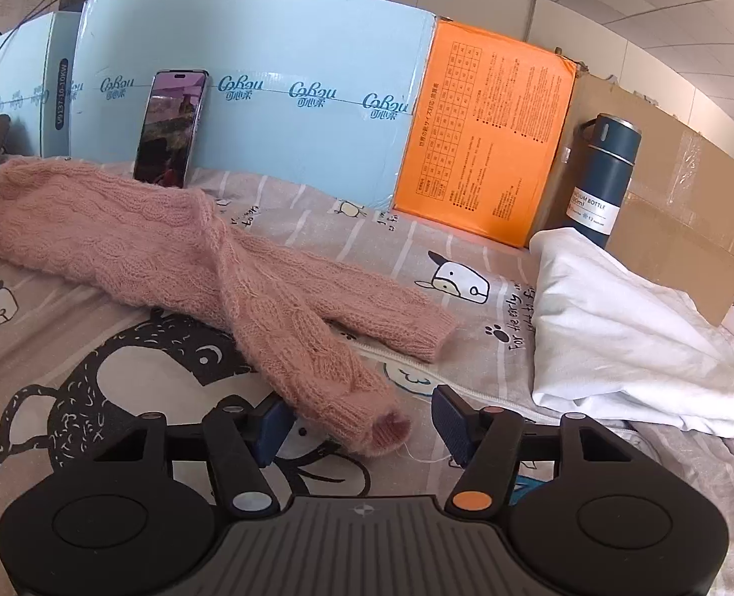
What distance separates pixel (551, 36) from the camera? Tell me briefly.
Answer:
Pixel (551, 36) has a depth from the camera of 2860 mm.
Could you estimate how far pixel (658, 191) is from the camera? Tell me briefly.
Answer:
In camera coordinates, pixel (658, 191) has a depth of 400 mm.
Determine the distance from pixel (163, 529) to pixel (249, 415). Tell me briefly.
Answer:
Straight-line distance, pixel (163, 529) to pixel (249, 415): 53 mm.
